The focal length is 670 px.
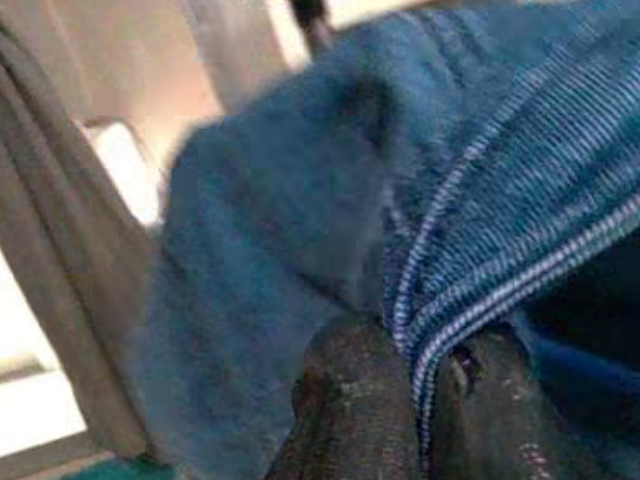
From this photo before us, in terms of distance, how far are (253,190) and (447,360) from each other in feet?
0.222

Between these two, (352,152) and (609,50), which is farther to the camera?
(352,152)

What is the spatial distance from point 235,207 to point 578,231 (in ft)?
0.241

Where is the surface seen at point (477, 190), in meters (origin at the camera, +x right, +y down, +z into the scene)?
(0.020, -0.006, 0.086)

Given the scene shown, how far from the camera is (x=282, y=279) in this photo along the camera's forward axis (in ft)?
0.420

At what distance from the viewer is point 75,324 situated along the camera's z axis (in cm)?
118.8

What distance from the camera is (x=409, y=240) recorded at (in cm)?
8.7

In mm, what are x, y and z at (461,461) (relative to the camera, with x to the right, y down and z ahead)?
(14, 23, 66)

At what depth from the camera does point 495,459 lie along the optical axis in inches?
2.45

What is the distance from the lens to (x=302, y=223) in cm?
12.5

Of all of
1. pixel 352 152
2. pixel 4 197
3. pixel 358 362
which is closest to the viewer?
pixel 358 362

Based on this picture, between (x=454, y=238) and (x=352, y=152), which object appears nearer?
(x=454, y=238)

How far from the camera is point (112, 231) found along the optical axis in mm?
1134

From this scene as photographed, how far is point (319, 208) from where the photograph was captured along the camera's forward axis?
122 millimetres

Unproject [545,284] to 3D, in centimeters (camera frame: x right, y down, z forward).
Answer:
(2.8, 0.6, 8.1)

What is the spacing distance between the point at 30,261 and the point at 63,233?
7.8 centimetres

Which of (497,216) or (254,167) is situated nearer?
(497,216)

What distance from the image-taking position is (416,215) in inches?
3.49

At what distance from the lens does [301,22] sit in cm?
46.9

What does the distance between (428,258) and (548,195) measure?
0.017 metres

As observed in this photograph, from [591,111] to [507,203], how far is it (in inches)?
0.63

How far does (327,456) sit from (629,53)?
0.065m

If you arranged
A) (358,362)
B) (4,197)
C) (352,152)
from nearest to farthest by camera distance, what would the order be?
(358,362)
(352,152)
(4,197)
